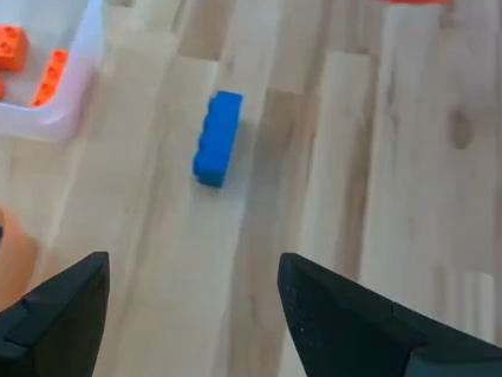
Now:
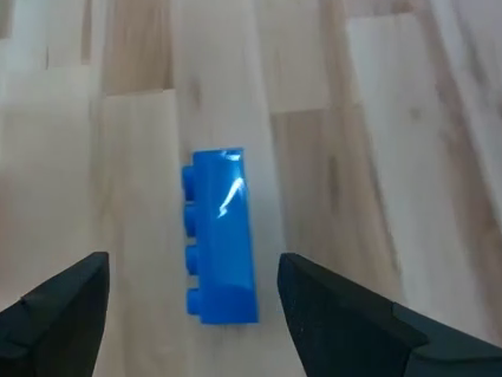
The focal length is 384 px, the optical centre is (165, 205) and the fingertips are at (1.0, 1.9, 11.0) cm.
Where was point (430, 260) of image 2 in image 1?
[325, 188]
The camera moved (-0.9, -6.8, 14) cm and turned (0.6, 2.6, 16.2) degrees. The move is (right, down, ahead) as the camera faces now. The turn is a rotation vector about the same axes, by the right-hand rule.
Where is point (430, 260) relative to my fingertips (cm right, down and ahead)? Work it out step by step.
In image 1: (325, 188)
Lens distortion: small
Corrected for the turn = (325, 188) rotated by (-0.6, -2.6, -16.2) degrees = (295, 151)
Parallax in x = 295 − 430 = -135 px
Pixels from centre = 295 − 165 = 130 px
Depth = (focal length × move right − pixels from centre × move ahead) / parallax = (384 × (-0.9) − 130 × 14) / (-135) = (-345.6 − 1820) / (-135) = -2165.6 / (-135) = 16.0 cm
Right of the camera ≈ 11.2 cm
Down from the camera ≈ 2.3 cm
From the fingertips = (right, down, depth) − fingertips = (11.2, 2.3, 16.0) − (1.0, 1.9, 11.0) = (10.2, 0.4, 5.0) cm
Would closing now pinch that exact spot? no
